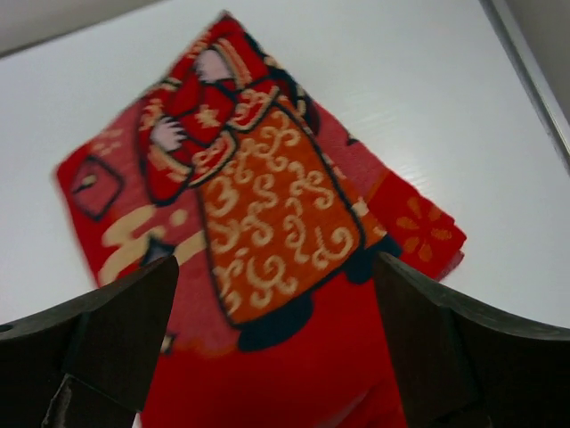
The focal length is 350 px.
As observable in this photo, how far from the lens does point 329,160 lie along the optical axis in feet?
0.791

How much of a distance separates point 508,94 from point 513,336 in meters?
0.282

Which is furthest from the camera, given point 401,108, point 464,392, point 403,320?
point 401,108

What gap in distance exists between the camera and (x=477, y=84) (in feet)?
0.932

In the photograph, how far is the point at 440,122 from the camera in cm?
28.1

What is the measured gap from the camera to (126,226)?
0.254 m

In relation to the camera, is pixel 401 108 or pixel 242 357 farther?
pixel 401 108

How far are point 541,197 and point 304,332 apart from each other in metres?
0.202

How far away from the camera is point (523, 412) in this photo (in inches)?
2.35

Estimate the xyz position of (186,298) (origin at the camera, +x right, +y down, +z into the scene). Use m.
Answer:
(-0.067, 0.055, 0.237)

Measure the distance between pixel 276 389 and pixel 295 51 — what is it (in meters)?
0.273

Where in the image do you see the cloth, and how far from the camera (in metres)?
(268, 205), 0.239 metres

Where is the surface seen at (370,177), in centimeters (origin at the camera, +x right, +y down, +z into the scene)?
(5.8, -2.7, 24.3)

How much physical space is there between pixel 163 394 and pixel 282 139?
0.187 metres

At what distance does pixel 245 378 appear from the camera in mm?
215

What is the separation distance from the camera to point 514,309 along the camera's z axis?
245 millimetres

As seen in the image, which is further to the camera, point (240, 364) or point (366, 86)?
point (366, 86)

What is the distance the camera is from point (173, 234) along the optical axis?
0.247 metres
